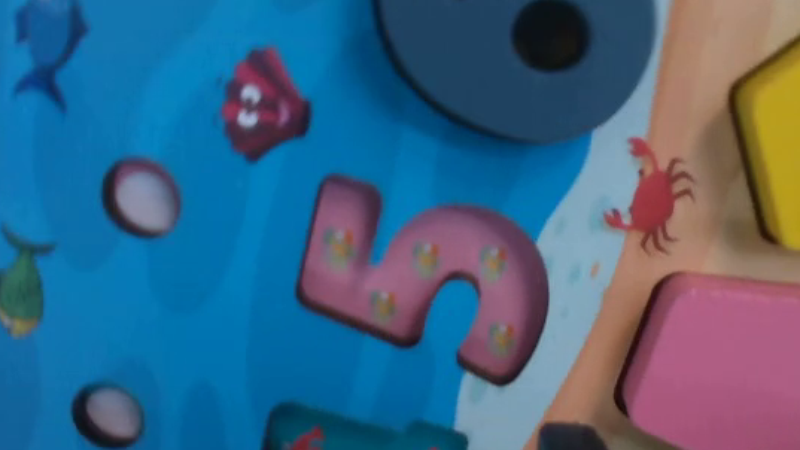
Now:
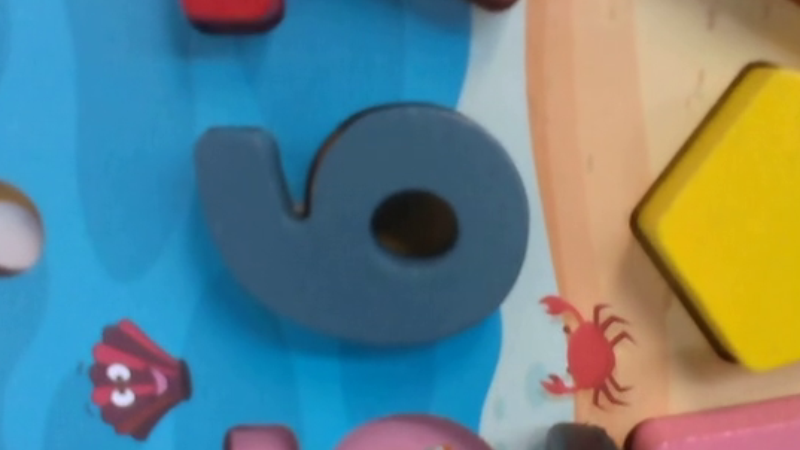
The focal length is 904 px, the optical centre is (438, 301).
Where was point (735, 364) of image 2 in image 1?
[772, 241]
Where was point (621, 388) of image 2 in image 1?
[669, 238]
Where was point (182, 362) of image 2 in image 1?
[307, 103]
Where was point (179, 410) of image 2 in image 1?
[291, 145]
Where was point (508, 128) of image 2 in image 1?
out of view
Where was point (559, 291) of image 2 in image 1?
[647, 136]
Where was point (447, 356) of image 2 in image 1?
[533, 166]
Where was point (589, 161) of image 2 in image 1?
[712, 27]
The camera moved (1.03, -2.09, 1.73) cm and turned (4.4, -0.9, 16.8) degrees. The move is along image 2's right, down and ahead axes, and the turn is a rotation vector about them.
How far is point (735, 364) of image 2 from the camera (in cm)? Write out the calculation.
Same point in image 1: (772, 241)
Lens distortion: small
Corrected for the turn = (772, 241) rotated by (-4.4, 0.9, -16.8) degrees = (764, 213)
Shift in y = 213 - 364 = -151 px
Pixels from centre = 213 - 301 = -88 px
Depth = (focal length × move down - pixels from centre × move ahead) / shift = (904 × (-2.09) - (-88) × 1.73) / (-151) = (-1889.36 - (-152.24)) / (-151) = -1737.12 / (-151) = 11.5 cm
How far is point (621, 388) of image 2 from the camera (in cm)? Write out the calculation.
Same point in image 1: (669, 238)
Lens distortion: small
Corrected for the turn = (669, 238) rotated by (-4.4, 0.9, -16.8) degrees = (665, 240)
Shift in y = 240 - 388 = -148 px
Pixels from centre = 240 - 301 = -61 px
Depth = (focal length × move down - pixels from centre × move ahead) / shift = (904 × (-2.09) - (-61) × 1.73) / (-148) = (-1889.36 - (-105.53)) / (-148) = -1783.83 / (-148) = 12.1 cm
